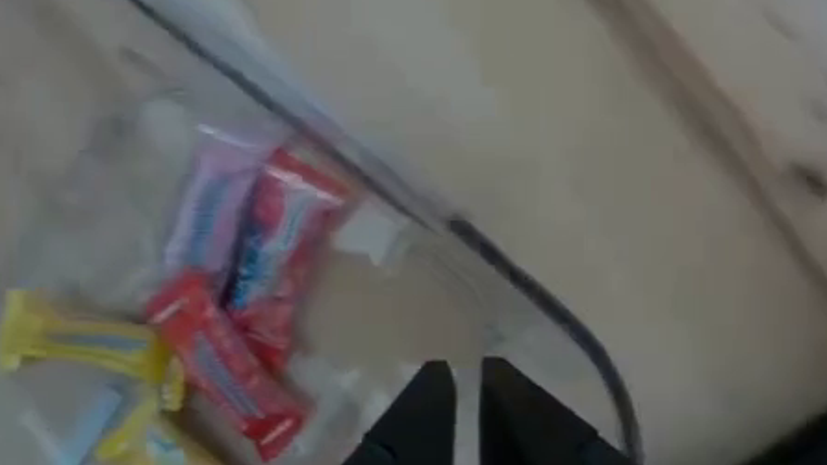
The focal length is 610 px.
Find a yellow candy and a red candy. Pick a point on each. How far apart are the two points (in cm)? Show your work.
Yellow candy: at (121, 347), depth ≈ 18.8 cm
Red candy: at (225, 371), depth ≈ 18.3 cm
Gap across the image ≈ 3.5 cm
Depth gap = 18.8 - 18.3 = 0.5 cm
Total distance = √(gap across the image² + depth gap²) = √(3.5² + 0.5²) = 3.5 cm
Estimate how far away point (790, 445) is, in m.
0.183
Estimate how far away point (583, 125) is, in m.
0.182
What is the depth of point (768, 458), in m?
0.185
